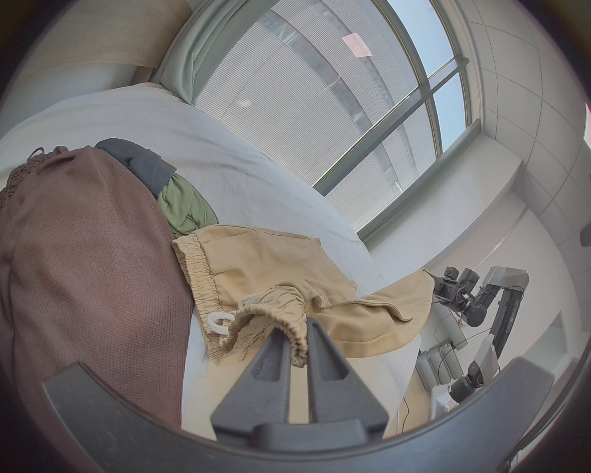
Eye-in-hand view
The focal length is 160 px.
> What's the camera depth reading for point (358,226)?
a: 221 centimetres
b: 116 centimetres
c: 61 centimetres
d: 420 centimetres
a: 221 centimetres
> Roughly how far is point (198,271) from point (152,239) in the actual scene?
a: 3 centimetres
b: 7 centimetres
b: 7 centimetres
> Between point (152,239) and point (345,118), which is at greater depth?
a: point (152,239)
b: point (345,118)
b: point (345,118)
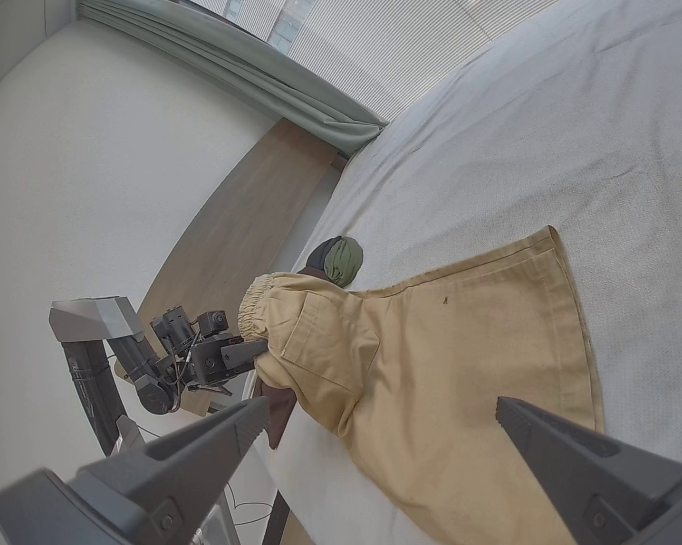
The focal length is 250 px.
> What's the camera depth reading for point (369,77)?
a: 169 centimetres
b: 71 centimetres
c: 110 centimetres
c: 110 centimetres
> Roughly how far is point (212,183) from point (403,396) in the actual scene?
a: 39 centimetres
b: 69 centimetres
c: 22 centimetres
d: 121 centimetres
d: 121 centimetres
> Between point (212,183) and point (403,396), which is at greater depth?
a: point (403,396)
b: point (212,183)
b: point (212,183)
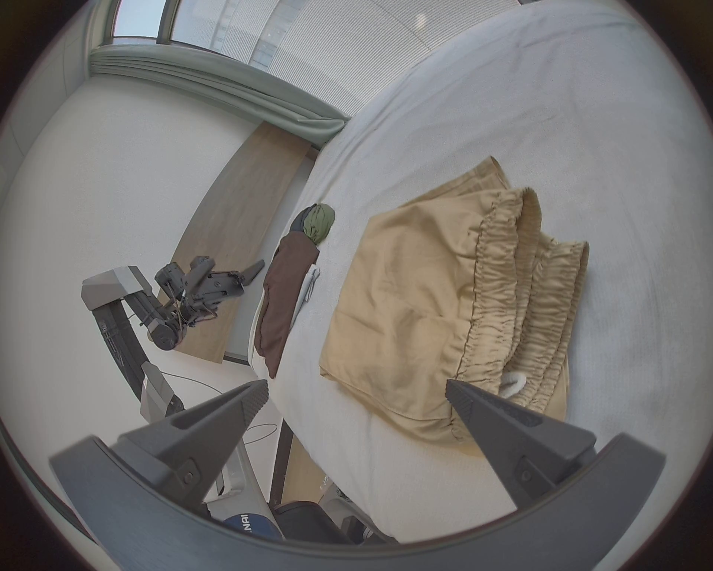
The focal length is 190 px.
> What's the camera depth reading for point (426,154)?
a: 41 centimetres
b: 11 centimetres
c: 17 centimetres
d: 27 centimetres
d: 27 centimetres
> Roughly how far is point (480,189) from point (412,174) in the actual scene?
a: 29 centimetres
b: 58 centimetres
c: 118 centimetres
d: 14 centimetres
d: 14 centimetres
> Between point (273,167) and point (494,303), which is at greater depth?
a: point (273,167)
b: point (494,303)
a: point (273,167)
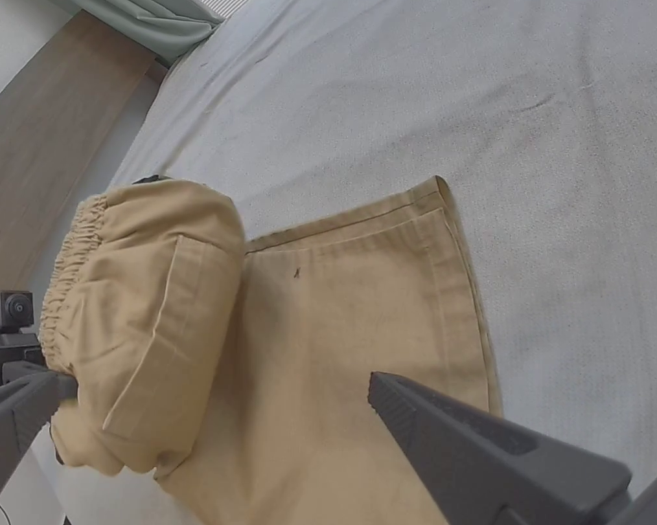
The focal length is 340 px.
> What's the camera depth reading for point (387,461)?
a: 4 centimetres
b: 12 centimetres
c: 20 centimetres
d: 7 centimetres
c: 20 centimetres
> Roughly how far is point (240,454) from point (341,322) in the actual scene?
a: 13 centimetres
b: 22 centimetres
a: 13 centimetres
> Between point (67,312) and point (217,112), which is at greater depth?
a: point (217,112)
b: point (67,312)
a: point (217,112)
